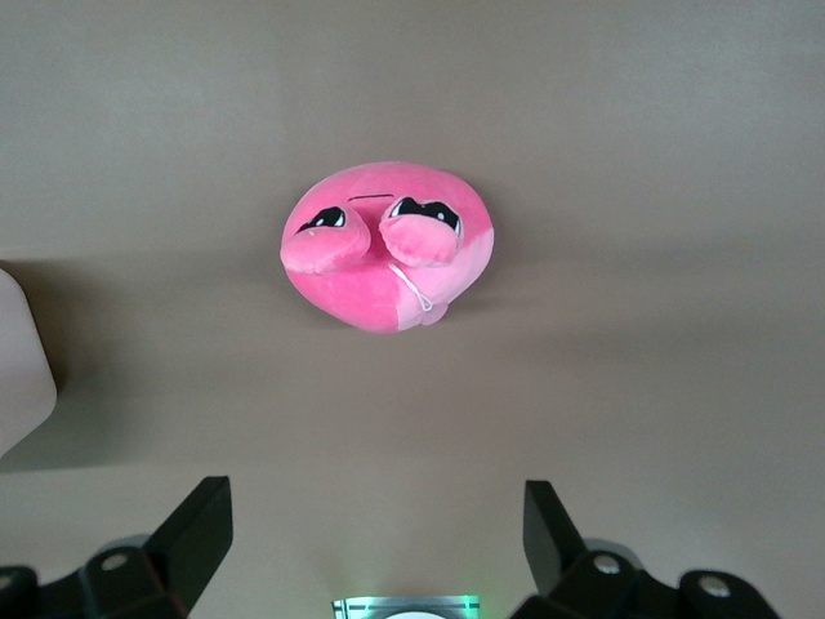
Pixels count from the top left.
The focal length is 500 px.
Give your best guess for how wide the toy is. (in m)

approx. 0.15 meters

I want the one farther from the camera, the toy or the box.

the box

